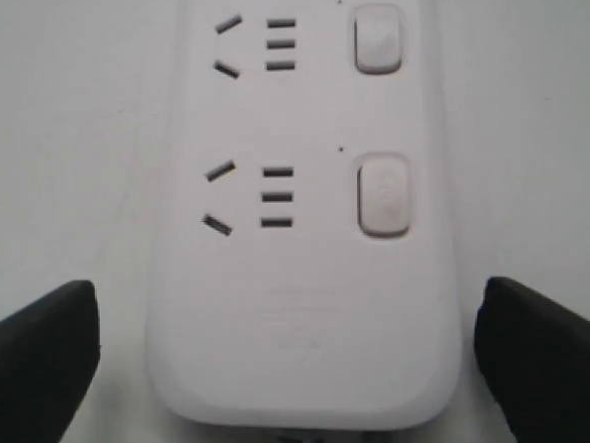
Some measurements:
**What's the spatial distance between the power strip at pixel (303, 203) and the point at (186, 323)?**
Approx. 38mm.

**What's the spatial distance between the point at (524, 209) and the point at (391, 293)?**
Approx. 58mm.

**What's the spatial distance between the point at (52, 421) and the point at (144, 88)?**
Approx. 103mm.

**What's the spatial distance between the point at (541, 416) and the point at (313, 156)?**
Approx. 72mm.

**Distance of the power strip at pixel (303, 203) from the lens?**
Approx. 118mm.

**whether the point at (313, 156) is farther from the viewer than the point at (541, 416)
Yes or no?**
Yes.

